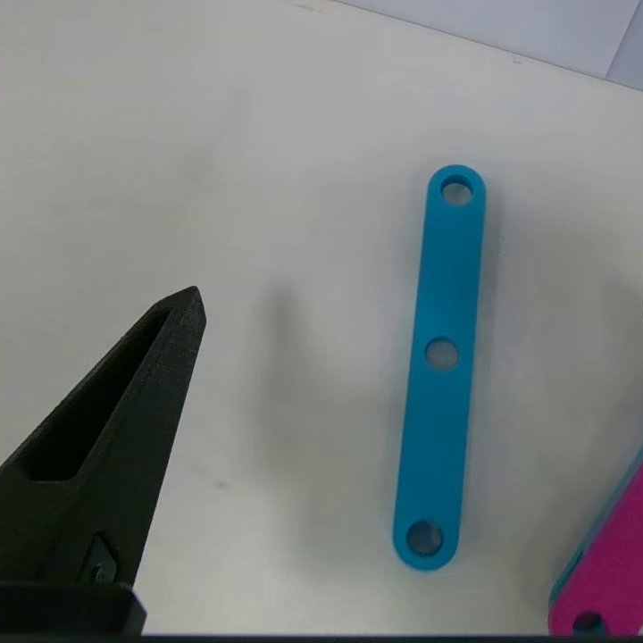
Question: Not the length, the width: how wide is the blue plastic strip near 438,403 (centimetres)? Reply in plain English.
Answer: Best guess: 1.8 cm.

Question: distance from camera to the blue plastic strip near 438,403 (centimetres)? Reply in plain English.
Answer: It's about 16.5 cm away.

